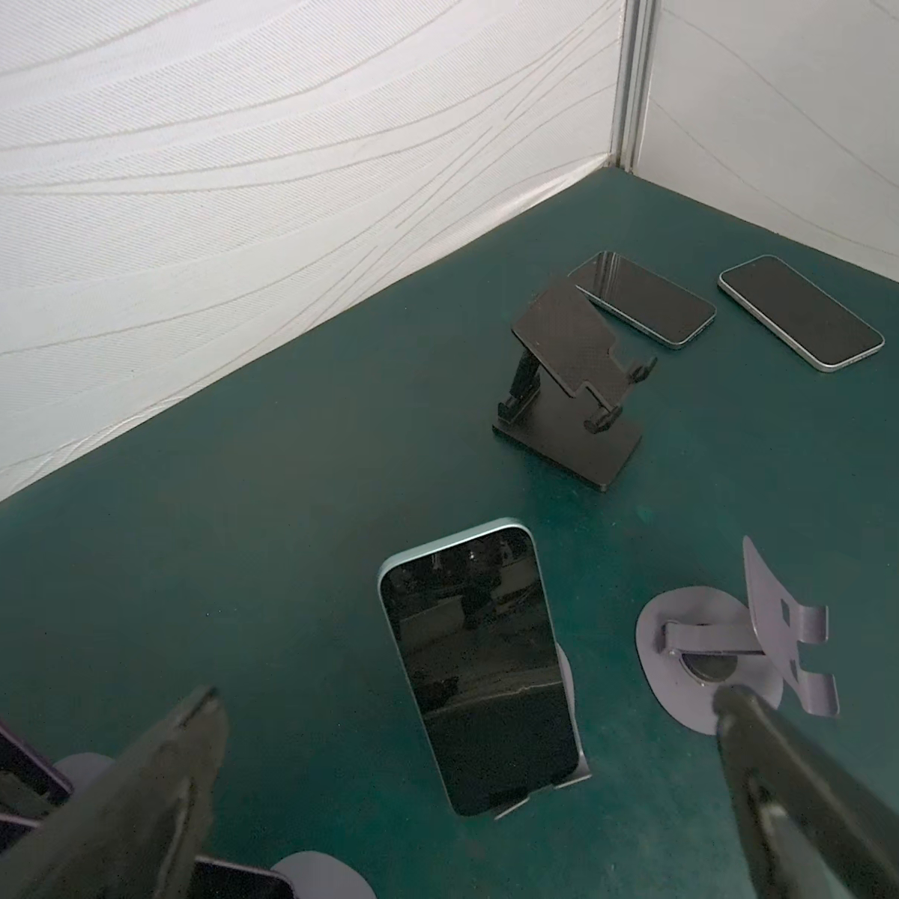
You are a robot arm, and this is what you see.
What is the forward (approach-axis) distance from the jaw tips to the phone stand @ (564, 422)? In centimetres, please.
33.2 cm
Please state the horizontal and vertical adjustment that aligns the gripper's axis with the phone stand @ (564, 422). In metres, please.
right 0.089 m / down 0.103 m
